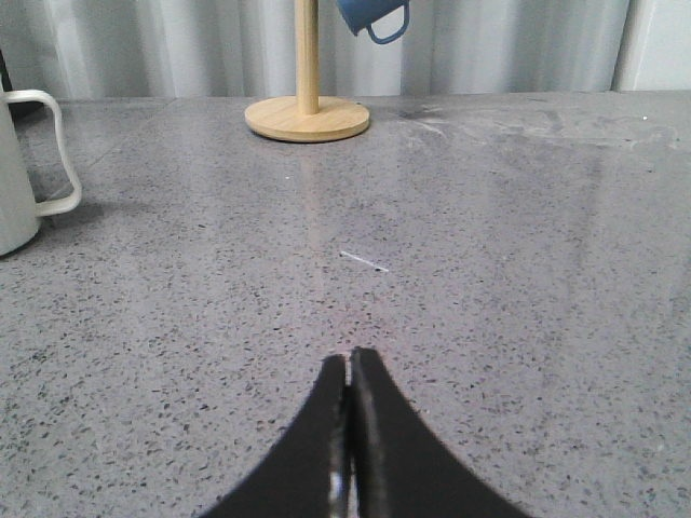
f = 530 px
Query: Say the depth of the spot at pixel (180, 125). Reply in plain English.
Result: The distance between the lens and the spot at pixel (180, 125) is 552 mm.
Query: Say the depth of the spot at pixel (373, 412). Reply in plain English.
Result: The distance between the lens and the spot at pixel (373, 412) is 87 mm.
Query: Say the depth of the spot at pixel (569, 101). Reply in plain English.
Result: The distance between the lens and the spot at pixel (569, 101) is 623 mm.
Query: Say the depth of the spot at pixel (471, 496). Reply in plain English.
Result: The distance between the lens and the spot at pixel (471, 496) is 64 mm.
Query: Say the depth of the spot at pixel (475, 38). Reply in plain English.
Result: The distance between the lens and the spot at pixel (475, 38) is 660 mm.
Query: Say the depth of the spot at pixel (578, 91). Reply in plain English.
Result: The distance between the lens and the spot at pixel (578, 91) is 686 mm.
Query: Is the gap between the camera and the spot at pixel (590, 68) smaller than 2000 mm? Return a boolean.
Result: True
